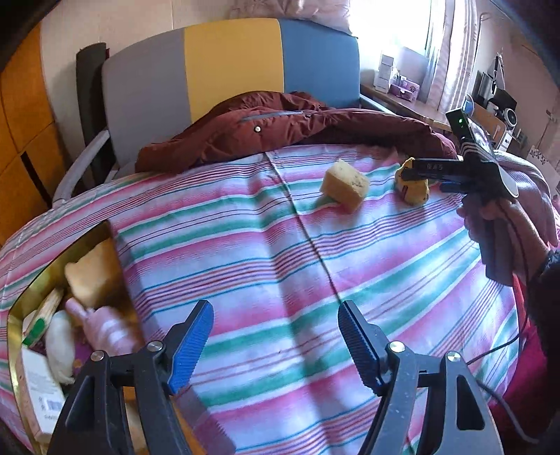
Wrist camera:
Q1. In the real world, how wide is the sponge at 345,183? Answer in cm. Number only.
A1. 5.9

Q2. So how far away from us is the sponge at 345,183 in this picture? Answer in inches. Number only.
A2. 10.2

